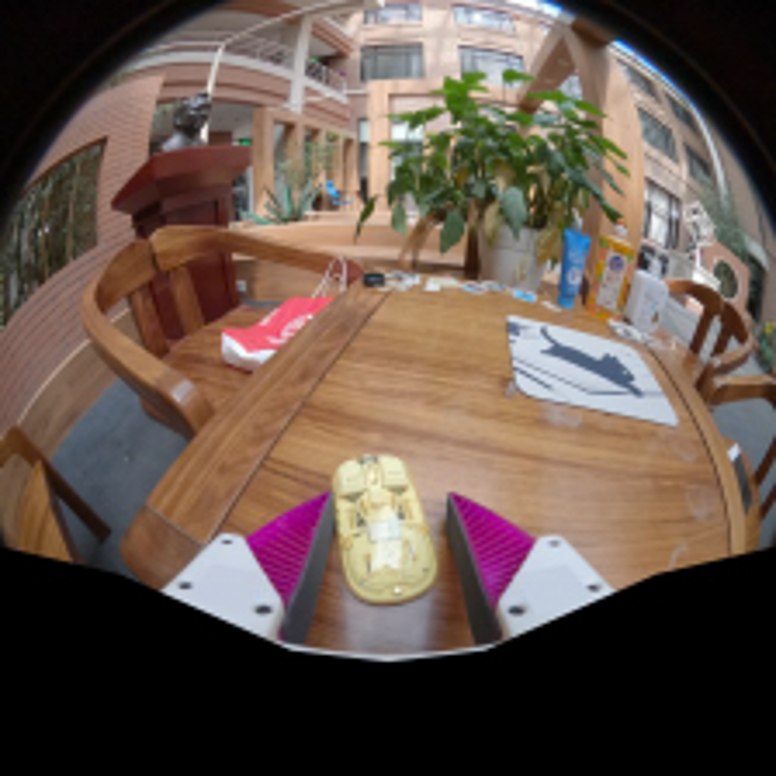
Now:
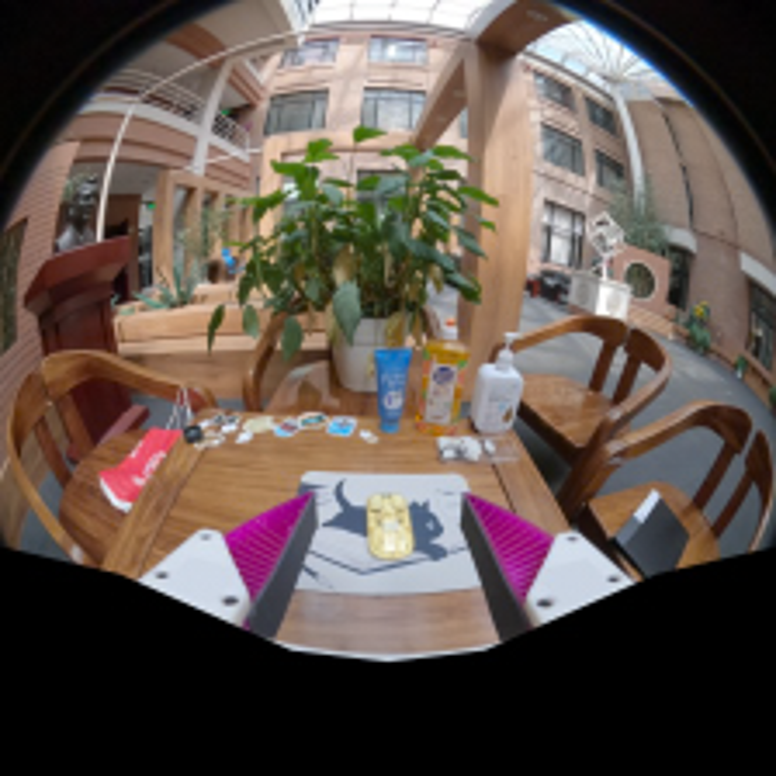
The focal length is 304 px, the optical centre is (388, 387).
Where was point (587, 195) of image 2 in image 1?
[681, 182]
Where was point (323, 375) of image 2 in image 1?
hidden
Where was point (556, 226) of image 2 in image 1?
[654, 205]
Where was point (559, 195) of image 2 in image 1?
[657, 176]
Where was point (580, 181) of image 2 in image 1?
[674, 168]
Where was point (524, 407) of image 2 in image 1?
hidden
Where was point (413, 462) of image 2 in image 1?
[595, 330]
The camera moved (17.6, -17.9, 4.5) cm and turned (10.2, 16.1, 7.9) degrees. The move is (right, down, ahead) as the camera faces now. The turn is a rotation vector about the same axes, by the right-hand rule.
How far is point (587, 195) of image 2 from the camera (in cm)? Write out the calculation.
Same point in image 1: (681, 182)
Lens distortion: too large to triangulate
Estimated depth: about 519.5 cm
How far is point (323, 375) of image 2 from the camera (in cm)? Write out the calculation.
Same point in image 1: hidden, so can't triangulate
Estimated depth: about 122.4 cm
